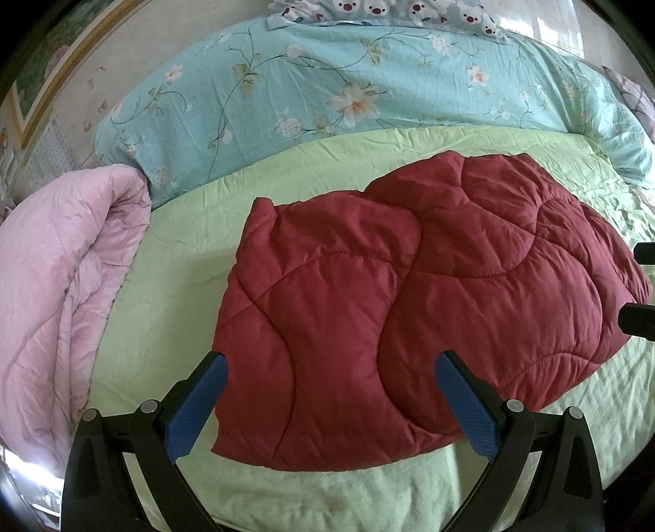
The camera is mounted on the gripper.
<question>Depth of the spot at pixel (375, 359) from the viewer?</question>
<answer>17.4 cm</answer>
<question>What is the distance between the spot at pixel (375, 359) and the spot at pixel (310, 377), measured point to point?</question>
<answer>4.9 cm</answer>
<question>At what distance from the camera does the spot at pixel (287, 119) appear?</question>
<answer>49.0 cm</answer>
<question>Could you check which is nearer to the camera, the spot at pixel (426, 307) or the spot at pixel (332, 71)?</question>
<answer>the spot at pixel (426, 307)</answer>
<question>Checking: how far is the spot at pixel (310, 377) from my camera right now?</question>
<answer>17.4 cm</answer>
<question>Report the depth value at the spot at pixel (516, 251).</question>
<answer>17.2 cm</answer>
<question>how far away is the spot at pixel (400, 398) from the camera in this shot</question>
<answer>15.4 cm</answer>
